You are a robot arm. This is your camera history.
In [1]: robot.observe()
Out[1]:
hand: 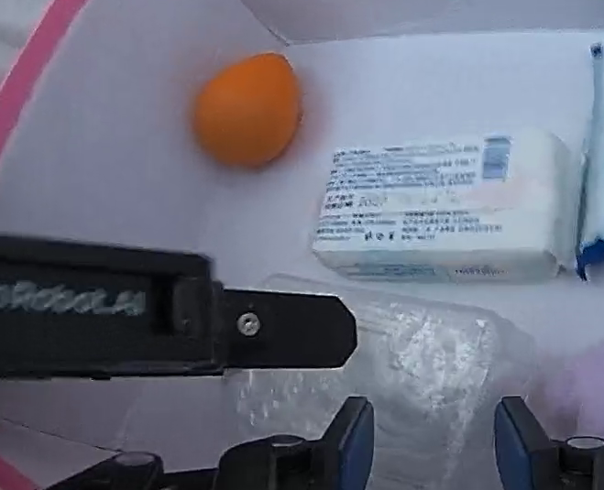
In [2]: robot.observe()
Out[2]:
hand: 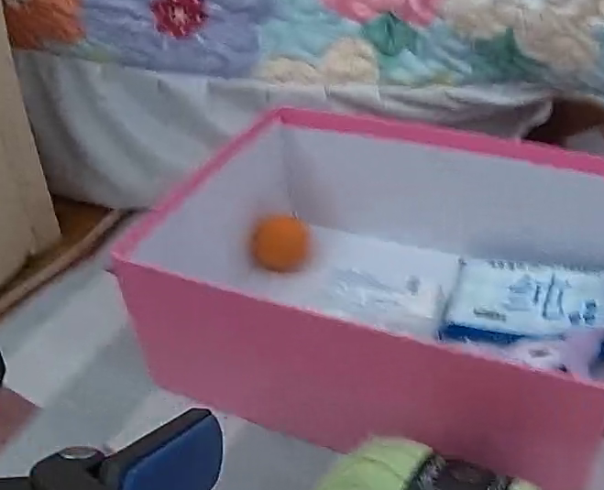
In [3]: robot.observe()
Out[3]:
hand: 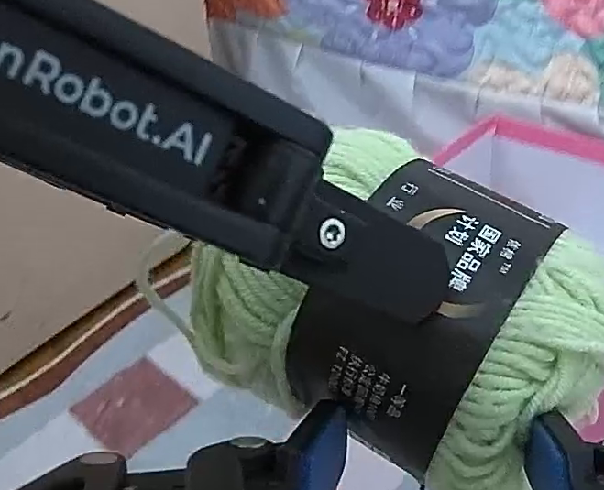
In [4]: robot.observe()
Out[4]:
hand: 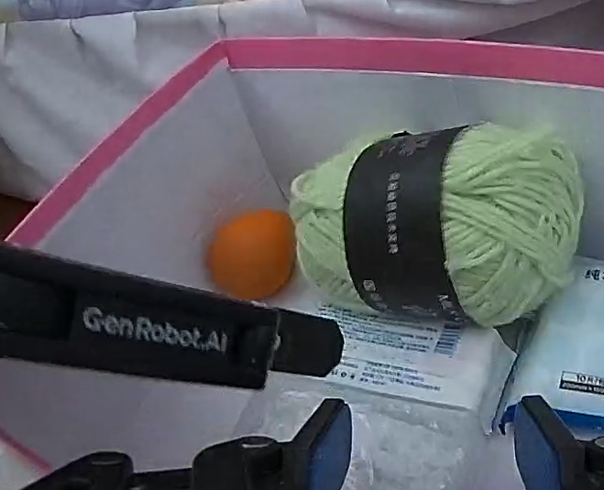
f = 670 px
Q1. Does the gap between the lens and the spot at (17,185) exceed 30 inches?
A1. Nope.

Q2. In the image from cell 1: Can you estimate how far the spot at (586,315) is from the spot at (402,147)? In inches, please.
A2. 3.2

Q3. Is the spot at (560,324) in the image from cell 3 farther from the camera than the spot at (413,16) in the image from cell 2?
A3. Nope.

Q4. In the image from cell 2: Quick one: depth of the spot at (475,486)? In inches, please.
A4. 11.0

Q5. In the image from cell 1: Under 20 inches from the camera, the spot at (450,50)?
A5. Yep.

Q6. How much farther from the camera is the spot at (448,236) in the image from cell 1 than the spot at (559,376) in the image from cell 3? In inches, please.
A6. 3.3

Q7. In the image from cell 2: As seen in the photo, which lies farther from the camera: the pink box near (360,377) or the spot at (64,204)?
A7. spot at (64,204)

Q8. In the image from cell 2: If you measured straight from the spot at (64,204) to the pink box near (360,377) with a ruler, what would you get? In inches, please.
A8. 16.9

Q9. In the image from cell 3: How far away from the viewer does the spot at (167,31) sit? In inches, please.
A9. 19.0

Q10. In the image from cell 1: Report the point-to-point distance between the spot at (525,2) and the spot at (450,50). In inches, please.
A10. 1.6

